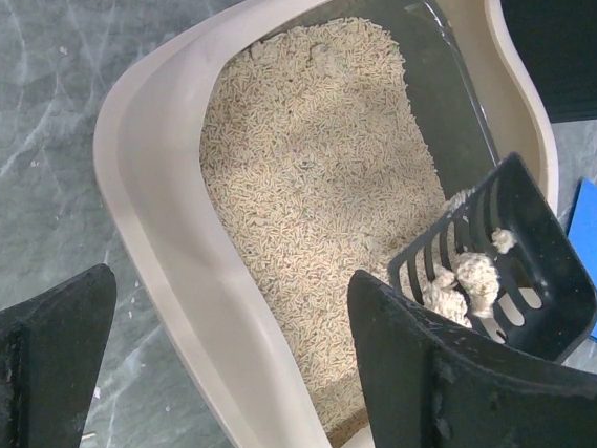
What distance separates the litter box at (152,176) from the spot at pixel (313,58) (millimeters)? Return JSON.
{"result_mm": 167}
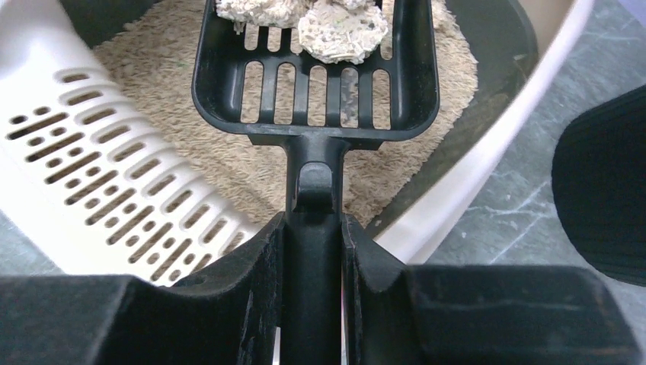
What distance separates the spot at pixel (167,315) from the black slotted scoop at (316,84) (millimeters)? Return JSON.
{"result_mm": 140}
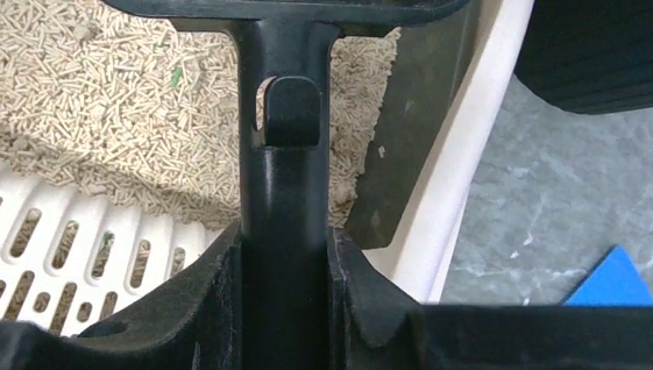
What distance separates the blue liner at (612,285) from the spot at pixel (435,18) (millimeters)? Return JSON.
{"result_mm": 307}
